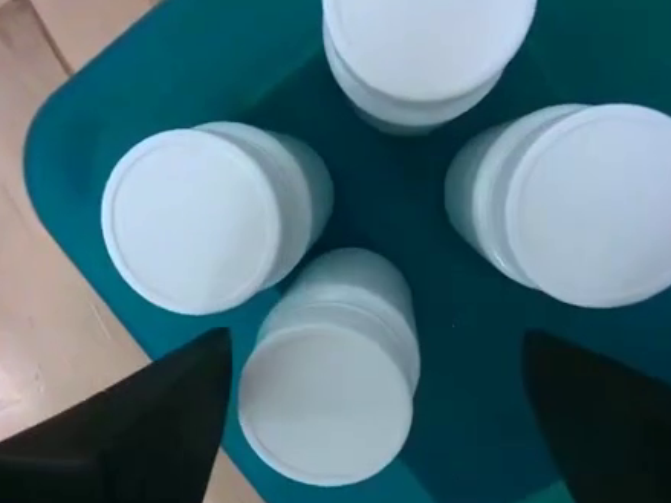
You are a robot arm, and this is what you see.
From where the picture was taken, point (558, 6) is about 14 cm away.
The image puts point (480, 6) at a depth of 8 cm.
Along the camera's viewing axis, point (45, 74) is 16 cm out.
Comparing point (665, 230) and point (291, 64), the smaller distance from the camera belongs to point (665, 230).
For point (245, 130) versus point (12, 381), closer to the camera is point (245, 130).
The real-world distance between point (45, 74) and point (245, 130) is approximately 10 cm.
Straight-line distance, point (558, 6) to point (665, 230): 9 cm.
